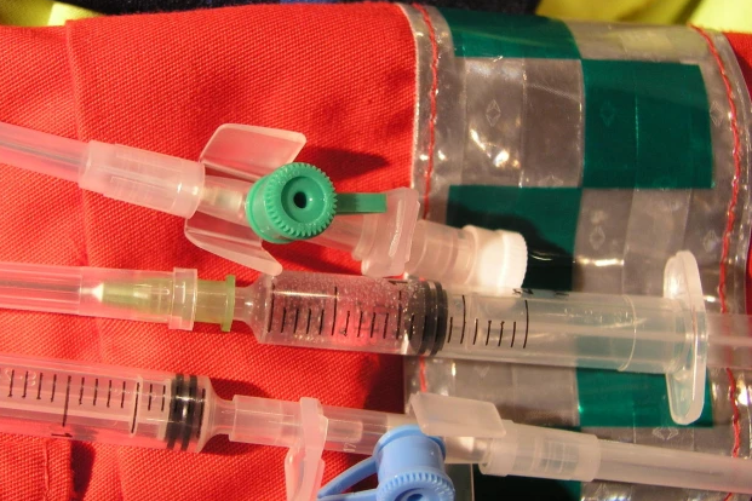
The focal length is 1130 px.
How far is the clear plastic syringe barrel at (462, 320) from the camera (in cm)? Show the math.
Endpoints: (235, 306), (692, 337)
Actual size ≈ 6.1 cm
Size in pixels = √((692 − 235)² + (337 − 306)²) = 458 px
Depth = focal length × actual size ÷ size in pixels = 1130 × 6.1 ÷ 458 = 15.1 cm
